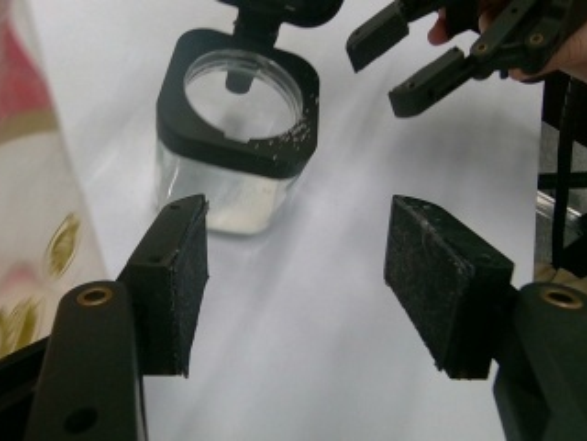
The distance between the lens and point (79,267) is 20.0 centimetres.
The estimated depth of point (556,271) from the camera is 39.9 centimetres.
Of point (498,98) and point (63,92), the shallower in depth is point (63,92).
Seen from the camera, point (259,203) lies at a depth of 21.0 centimetres.
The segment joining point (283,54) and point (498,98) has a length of 26.7 centimetres.
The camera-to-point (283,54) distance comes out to 20.6 centimetres.
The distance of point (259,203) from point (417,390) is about 13.9 centimetres.
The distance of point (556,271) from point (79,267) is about 41.3 centimetres.
